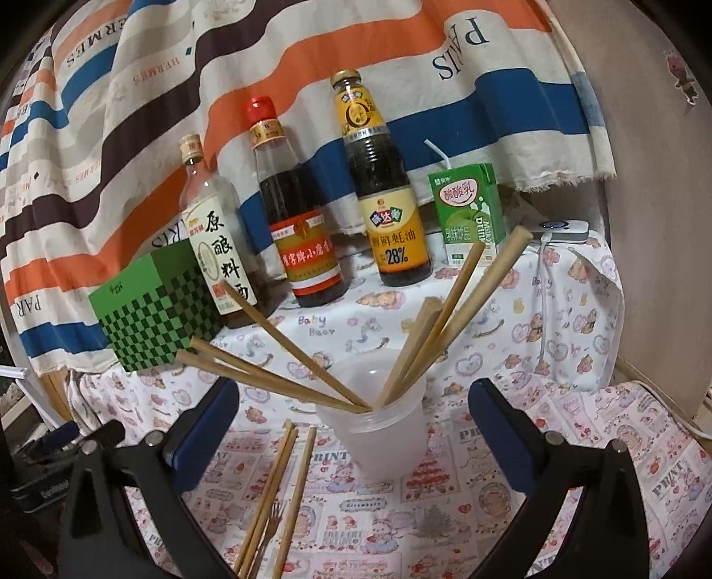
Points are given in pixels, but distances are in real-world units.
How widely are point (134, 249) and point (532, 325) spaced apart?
586 mm

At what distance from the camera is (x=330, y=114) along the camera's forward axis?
247 mm

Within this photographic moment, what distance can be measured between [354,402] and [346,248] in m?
0.220

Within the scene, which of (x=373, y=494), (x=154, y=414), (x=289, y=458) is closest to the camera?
(x=373, y=494)

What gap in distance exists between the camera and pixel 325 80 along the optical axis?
22.9 centimetres

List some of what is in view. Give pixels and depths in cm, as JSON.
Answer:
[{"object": "green drink carton", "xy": [467, 209], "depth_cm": 25.1}, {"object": "white plastic cup", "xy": [378, 438], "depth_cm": 19.2}, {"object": "small fork", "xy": [273, 516], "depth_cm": 19.8}]

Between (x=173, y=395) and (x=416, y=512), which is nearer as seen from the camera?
(x=416, y=512)

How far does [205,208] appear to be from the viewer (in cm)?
26.5

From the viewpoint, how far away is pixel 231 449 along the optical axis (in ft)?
1.015

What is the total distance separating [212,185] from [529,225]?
399 mm

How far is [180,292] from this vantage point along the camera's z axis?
27.1 centimetres

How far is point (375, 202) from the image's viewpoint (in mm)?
254

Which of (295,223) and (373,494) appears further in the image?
(295,223)

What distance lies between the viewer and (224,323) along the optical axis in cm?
32.2

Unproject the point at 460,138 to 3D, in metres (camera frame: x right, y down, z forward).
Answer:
(0.125, -0.192, 0.263)

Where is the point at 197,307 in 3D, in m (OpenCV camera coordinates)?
(-0.193, 0.009, 0.297)

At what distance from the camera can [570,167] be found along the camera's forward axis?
0.174 meters

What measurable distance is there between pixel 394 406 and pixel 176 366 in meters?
0.298
